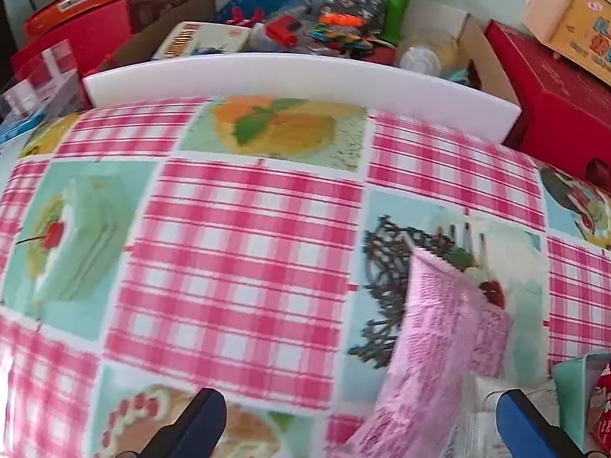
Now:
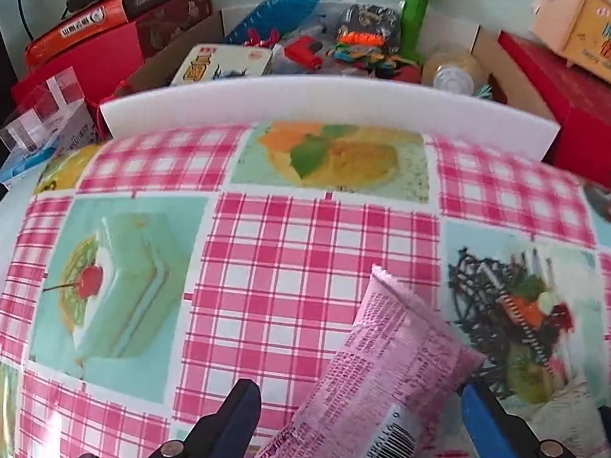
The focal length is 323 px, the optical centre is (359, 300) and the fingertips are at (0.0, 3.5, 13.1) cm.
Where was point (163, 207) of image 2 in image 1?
[120, 170]
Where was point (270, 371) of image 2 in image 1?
[184, 318]
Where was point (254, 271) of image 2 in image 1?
[186, 228]
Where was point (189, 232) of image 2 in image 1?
[137, 192]
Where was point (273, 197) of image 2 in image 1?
[211, 163]
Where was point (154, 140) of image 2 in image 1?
[125, 110]
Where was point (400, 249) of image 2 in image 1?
[318, 213]
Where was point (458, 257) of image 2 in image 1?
[377, 224]
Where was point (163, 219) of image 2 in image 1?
[118, 181]
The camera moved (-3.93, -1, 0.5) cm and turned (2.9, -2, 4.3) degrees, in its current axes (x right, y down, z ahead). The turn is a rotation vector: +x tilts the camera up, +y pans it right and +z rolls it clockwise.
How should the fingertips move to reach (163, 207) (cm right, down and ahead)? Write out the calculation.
Same point in image 1: (120, 170)
Lens distortion: too large to triangulate
Estimated depth ~ 15.6 cm
Right of the camera ~ -11.3 cm
Down from the camera ~ -5.4 cm
From the fingertips = (right, down, depth) - fingertips = (-11.3, -5.4, 15.6) - (0.0, 3.5, 13.1) = (-11.3, -8.9, 2.5) cm
Would closing now pinch that exact spot? no
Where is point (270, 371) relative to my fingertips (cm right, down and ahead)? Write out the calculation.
Same point in image 1: (184, 318)
Lens distortion: too large to triangulate
Estimated depth ~ 13.9 cm
Right of the camera ~ -4.0 cm
Down from the camera ~ 3.2 cm
From the fingertips = (right, down, depth) - fingertips = (-4.0, 3.2, 13.9) - (0.0, 3.5, 13.1) = (-4.0, -0.3, 0.8) cm
Would closing now pinch that exact spot? maybe
